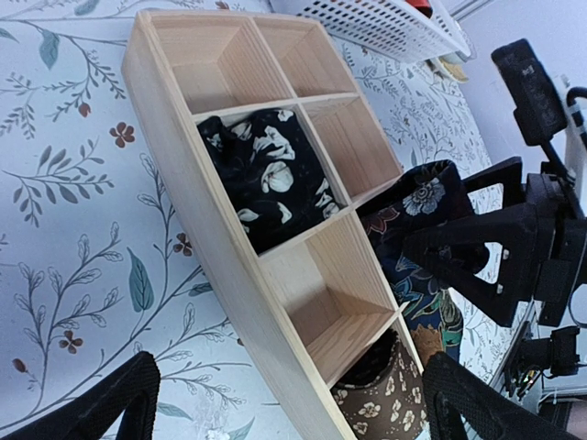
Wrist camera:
point 29,161 camera range (millimetres): 132
viewer distance to point 174,234 (millimetres): 176
distance from point 560,237 to point 453,48 (millimetres): 365
point 279,384 distance from viewpoint (millimetres): 167
